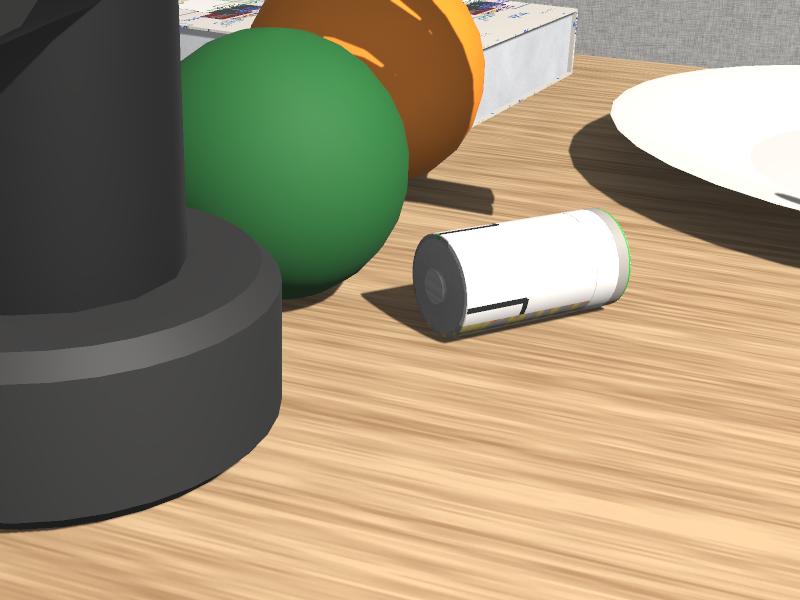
Operator: Give me the range from the camera to point (58,174). Report lengths in centimetres.
Robot: The camera is 20 cm from point (58,174).
Operator: What's the as-the-crow-flies distance from the ball at (294,151) to the battery at (519,271) in centimetres?
Robot: Best guess: 6 cm.
Operator: Farther one, the battery at (519,271) or point (451,486)?
Robot: The battery at (519,271), I'd say.
